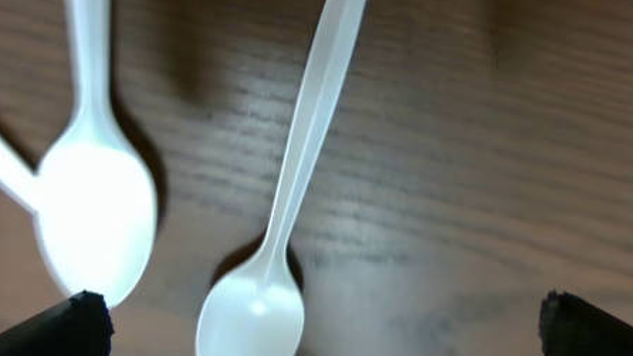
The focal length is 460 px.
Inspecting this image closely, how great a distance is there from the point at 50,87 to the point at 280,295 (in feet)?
0.324

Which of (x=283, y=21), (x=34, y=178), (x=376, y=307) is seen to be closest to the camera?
(x=283, y=21)

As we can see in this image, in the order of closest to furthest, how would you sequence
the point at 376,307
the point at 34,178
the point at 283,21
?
the point at 283,21 → the point at 34,178 → the point at 376,307

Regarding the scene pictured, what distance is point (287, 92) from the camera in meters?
0.135

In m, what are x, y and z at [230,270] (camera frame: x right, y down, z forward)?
(-0.031, 0.033, 0.167)

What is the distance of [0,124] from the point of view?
141 mm

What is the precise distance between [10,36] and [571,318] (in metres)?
0.155

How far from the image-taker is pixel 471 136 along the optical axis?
0.140 m

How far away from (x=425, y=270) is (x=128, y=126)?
11.0cm

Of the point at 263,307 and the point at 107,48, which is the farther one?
the point at 263,307

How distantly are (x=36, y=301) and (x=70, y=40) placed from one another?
0.346 ft

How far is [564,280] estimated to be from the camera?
166mm

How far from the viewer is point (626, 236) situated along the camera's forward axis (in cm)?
15.6

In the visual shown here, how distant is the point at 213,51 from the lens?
12.9 cm

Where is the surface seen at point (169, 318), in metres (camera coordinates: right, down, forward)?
(-0.056, 0.054, 0.179)

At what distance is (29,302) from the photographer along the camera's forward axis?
17.7cm

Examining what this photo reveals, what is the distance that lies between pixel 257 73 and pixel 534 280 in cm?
12.2

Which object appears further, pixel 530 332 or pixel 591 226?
pixel 530 332

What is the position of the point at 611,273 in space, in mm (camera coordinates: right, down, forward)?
(105, 34, 164)

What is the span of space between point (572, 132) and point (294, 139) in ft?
0.278

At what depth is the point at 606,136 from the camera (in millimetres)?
139

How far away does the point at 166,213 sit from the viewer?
15.6cm

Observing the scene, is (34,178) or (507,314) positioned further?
(507,314)
